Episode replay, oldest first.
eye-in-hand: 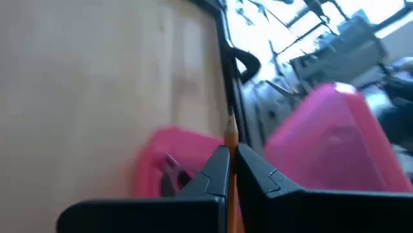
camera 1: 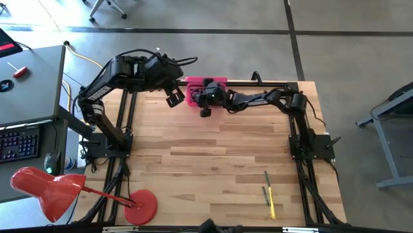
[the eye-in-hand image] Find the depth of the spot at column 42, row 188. 14.0 centimetres
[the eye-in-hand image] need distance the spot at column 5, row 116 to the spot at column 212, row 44 29.9 centimetres
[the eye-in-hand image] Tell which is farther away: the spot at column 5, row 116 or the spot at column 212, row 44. the spot at column 212, row 44
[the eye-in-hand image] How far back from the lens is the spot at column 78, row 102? 18.0 centimetres
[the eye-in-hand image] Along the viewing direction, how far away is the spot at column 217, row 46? 37.8 centimetres
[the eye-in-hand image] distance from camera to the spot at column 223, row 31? 39.1 centimetres
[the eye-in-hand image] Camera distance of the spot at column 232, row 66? 35.5 centimetres
